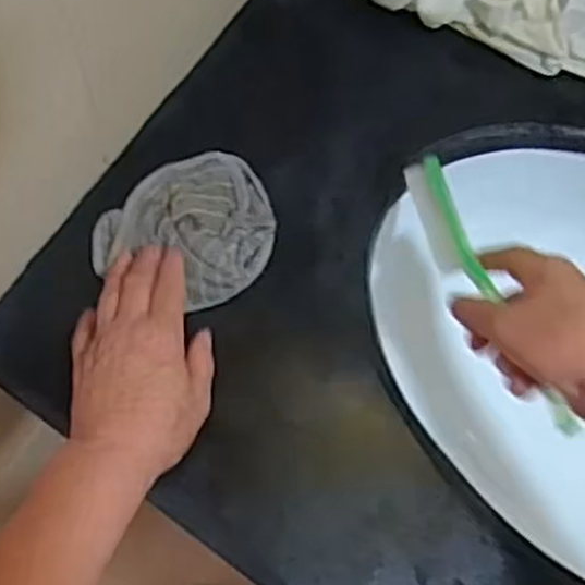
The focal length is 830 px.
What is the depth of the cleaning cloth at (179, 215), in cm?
57.4
